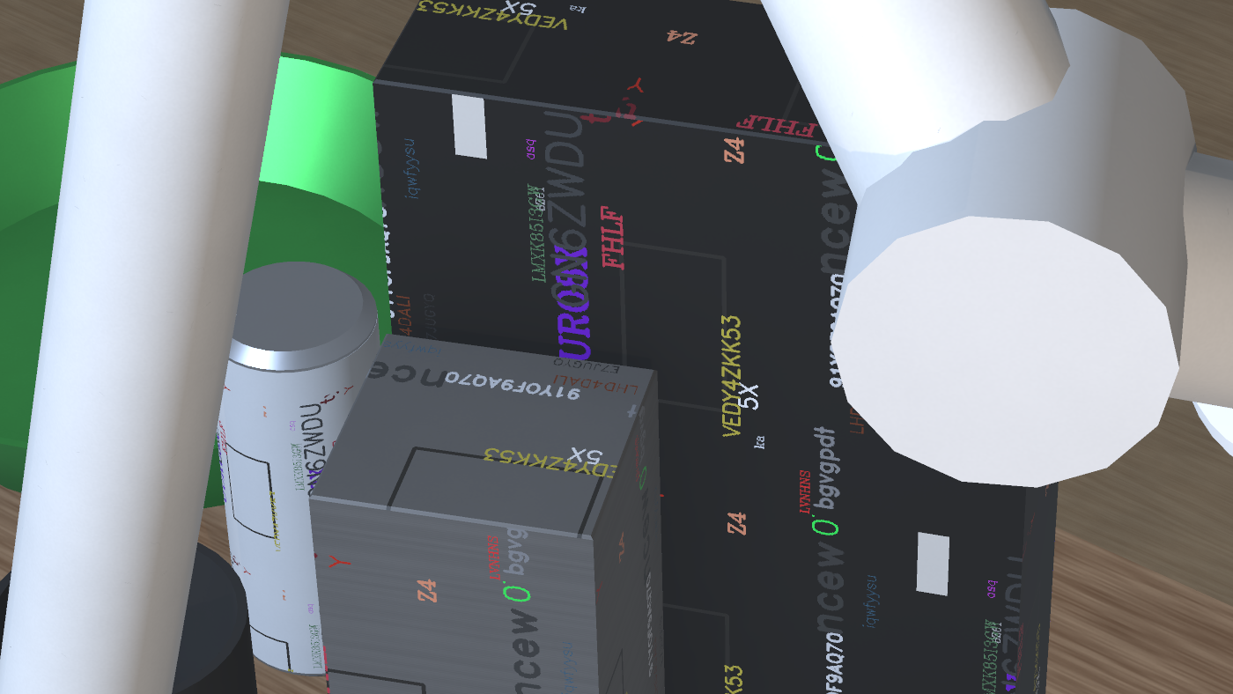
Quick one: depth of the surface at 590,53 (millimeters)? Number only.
1034
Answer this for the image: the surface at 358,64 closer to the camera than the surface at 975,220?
no
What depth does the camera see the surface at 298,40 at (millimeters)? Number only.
2905
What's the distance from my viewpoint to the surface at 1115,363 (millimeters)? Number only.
643
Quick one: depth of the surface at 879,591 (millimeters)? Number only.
1089
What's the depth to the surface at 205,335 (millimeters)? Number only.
902
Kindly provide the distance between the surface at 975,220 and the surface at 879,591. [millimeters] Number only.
468
